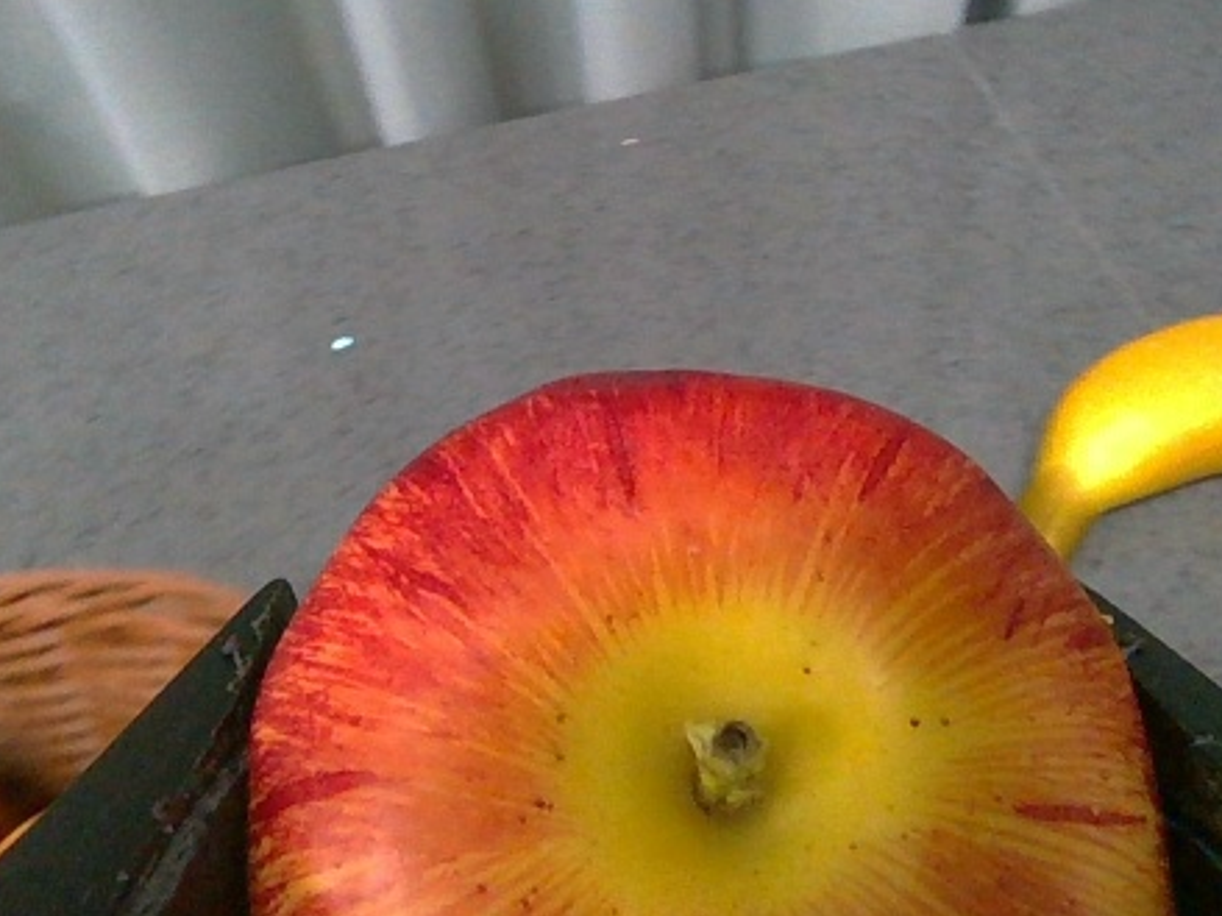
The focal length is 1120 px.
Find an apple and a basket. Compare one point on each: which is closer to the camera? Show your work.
Apple: pixel (694, 694), depth ≈ 7.2 cm
Basket: pixel (6, 669), depth ≈ 23.5 cm
Comparison: 7.2 < 23.5
Closer to the camera: apple
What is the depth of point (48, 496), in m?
0.343
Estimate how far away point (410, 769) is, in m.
0.069
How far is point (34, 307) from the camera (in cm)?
40.8
